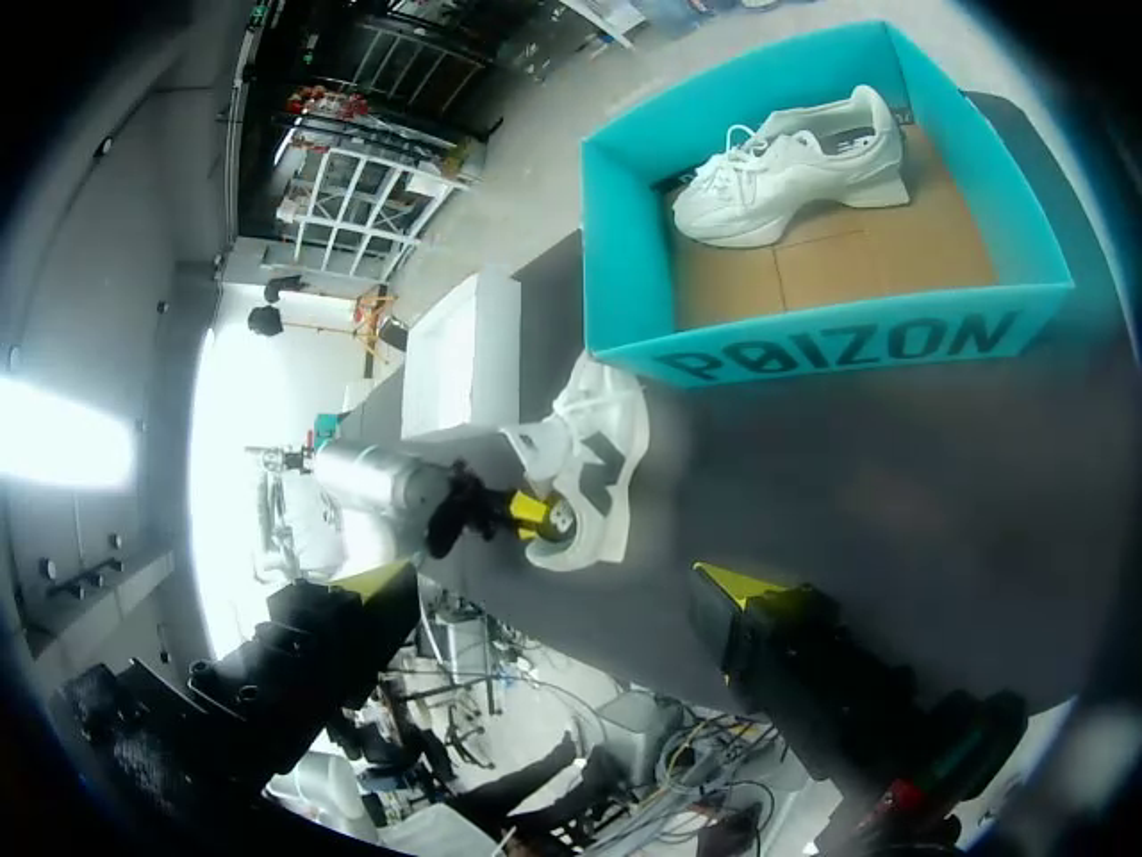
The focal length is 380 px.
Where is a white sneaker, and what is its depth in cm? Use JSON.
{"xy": [584, 450], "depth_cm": 43.3}
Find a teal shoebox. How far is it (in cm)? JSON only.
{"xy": [620, 295], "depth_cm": 35.5}
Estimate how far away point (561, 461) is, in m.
0.421
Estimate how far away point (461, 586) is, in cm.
82.6
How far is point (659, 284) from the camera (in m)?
0.406
